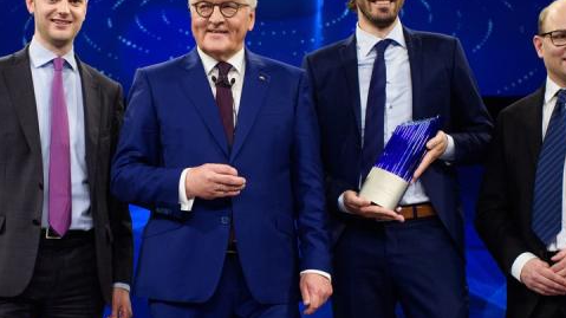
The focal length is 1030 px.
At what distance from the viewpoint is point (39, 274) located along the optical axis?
2.72 meters

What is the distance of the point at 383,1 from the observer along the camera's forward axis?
9.47 feet

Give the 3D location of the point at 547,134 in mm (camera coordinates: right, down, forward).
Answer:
(736, -68, 2898)

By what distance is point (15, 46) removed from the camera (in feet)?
19.7

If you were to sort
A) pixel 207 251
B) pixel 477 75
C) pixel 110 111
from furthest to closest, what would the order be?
pixel 477 75
pixel 110 111
pixel 207 251

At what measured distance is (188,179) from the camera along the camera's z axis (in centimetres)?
244

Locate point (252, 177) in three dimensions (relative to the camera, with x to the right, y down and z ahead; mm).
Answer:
(-76, 47, 2546)

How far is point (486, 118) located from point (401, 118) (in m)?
0.27

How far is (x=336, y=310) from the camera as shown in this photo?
2834 millimetres

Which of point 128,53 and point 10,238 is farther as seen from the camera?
point 128,53

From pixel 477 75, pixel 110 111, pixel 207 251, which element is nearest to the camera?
pixel 207 251

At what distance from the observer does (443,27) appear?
6.08 meters

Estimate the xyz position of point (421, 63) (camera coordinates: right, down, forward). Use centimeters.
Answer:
(38, -27, 290)

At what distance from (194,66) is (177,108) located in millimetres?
124

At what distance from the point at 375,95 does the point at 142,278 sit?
2.72 feet

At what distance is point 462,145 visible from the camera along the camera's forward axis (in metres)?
2.84

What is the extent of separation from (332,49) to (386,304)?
752 millimetres

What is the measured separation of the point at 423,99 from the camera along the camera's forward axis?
2.86m

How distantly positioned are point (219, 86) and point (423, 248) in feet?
2.26

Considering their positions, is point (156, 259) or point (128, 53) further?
point (128, 53)

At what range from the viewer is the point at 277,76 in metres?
2.67

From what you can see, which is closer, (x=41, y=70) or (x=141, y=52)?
(x=41, y=70)

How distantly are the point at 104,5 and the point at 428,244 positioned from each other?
381cm
